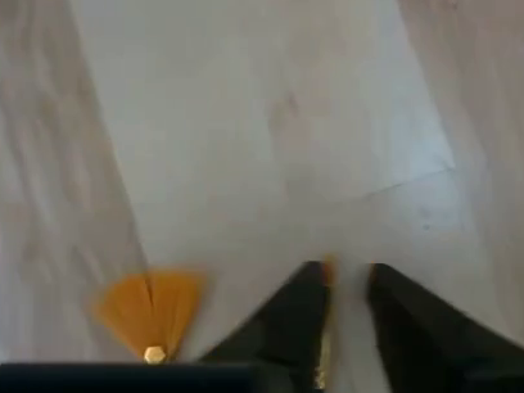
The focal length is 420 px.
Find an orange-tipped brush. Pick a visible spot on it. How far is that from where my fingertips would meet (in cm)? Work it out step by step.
Where the fingertips would meet: pixel (351, 279), depth ≈ 10.9 cm
Orange-tipped brush: pixel (145, 308), depth ≈ 9.0 cm
Forward = object depth - fingertip depth = 9.0 - 10.9 = -1.9 cm
Right of the fingertips ≈ -4.6 cm
Down from the fingertips ≈ 0.3 cm
Straight-line distance = √(forward² + right² + down²) = √((-1.9)² + (-4.6)² + 0.3²) = 5.0 cm
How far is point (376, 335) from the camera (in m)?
0.09
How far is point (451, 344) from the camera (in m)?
0.06
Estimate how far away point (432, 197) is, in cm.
8.6
